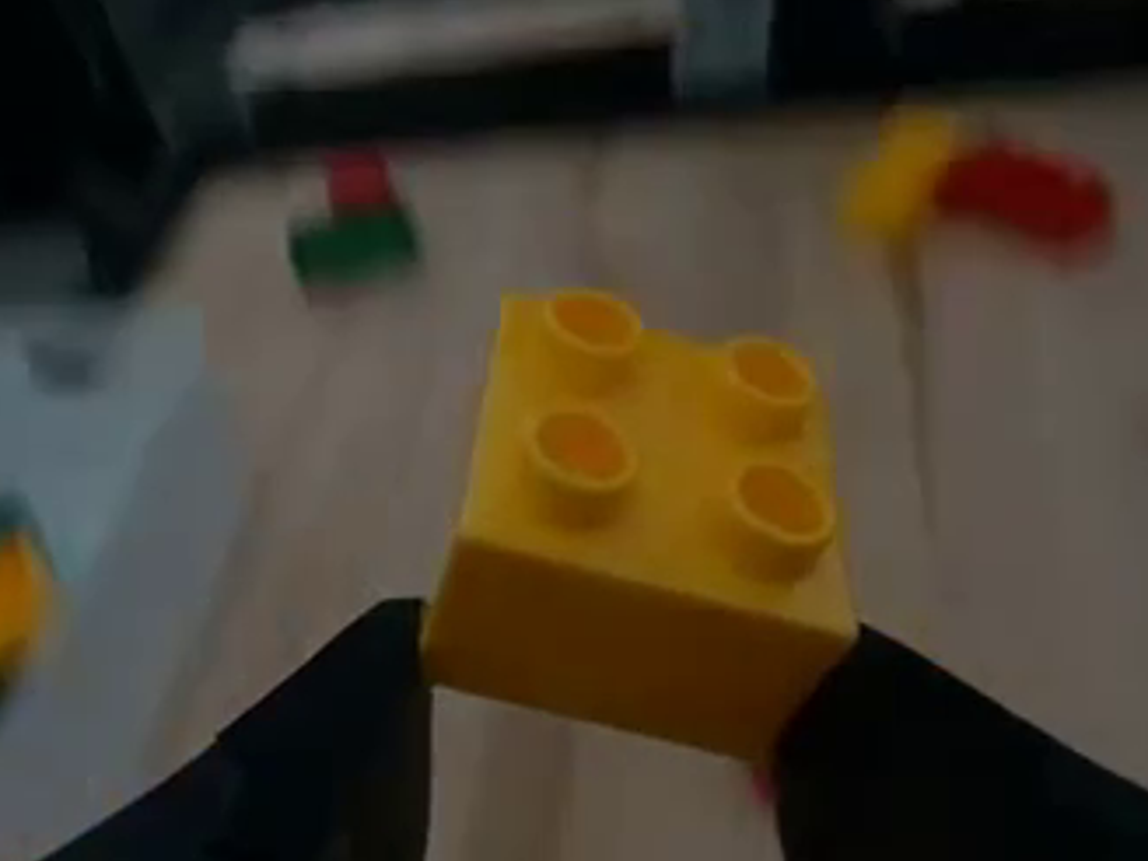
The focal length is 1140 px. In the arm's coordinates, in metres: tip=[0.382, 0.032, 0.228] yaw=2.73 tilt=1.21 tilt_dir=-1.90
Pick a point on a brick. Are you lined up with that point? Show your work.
Brick: at (649, 516)
Where the gripper would land if it went straight down: (612, 661)
Error right in the picture: about 0.006 m
Error up in the picture: about -0.007 m (measured parallel to the ground, though from here the point appears above the landing spot)
Picture right, in the arm's axes = (cos(yaw), sin(yaw)) = (cos(2.73), sin(2.73)) = (-0.916, 0.400)
Picture up, in the arm's axes = (-sin(yaw), cos(yaw)) = (-0.400, -0.916)
Move = error right * picture right + error up * picture up = 0.006 * (-0.916, 0.400) + (-0.007) * (-0.400, -0.916) = (-0.003, 0.009) m
Goal = tip + move = (0.382, 0.032) + (-0.003, 0.009) = (0.379, 0.041) m
Distance to move = sqrt((-0.003)^2 + 0.009^2) = 0.009 m
Lined up (within 0.02 m)? 0.009 < 0.02, so yes
